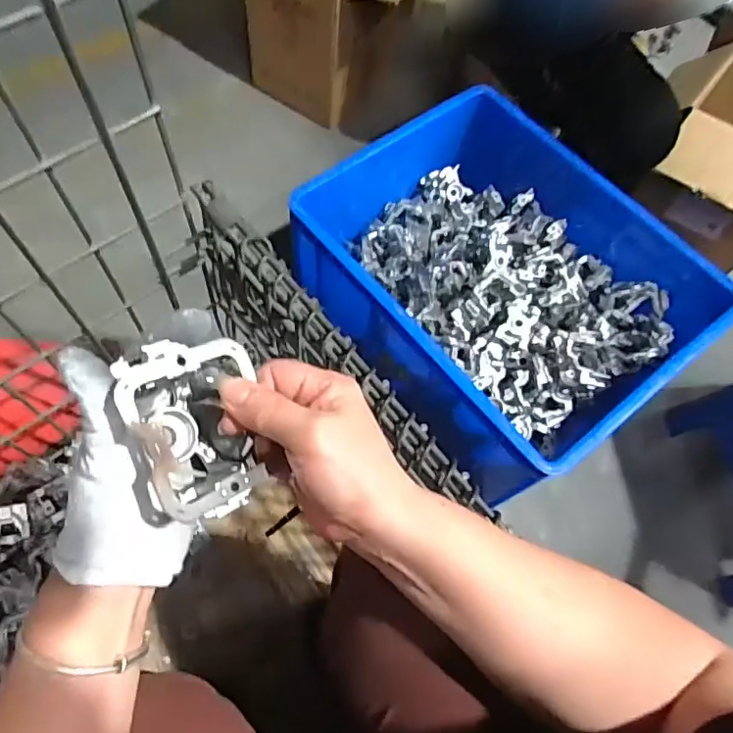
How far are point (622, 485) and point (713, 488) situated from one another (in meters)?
0.132

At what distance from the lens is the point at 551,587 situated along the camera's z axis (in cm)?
28.4

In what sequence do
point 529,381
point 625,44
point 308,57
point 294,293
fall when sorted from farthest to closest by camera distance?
point 308,57 → point 625,44 → point 529,381 → point 294,293

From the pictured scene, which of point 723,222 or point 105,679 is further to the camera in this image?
point 723,222

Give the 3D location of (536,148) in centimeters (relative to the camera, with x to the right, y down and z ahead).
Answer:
(28.2, -36.3, 95.8)

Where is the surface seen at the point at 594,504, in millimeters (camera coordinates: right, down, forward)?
(395, 241, 971)

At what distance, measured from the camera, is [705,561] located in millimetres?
902

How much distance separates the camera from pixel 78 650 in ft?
0.811

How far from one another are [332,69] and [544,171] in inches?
18.94

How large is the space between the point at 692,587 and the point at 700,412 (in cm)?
27.8

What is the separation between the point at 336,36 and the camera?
1.062m

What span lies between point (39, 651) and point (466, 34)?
4.026ft

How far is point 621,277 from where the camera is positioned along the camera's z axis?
897 mm

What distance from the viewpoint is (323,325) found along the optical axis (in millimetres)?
472

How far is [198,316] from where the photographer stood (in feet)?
0.952

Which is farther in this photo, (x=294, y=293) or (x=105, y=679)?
(x=294, y=293)

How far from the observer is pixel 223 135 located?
1.252 m

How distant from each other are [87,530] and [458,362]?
557mm

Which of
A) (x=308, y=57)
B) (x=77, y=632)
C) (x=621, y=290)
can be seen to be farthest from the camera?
(x=308, y=57)

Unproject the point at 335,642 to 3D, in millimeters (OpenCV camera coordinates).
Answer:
(-22, 193, 373)

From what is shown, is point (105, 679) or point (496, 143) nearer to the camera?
point (105, 679)

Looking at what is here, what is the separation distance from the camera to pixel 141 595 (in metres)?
0.279

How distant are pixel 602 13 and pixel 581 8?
31 mm
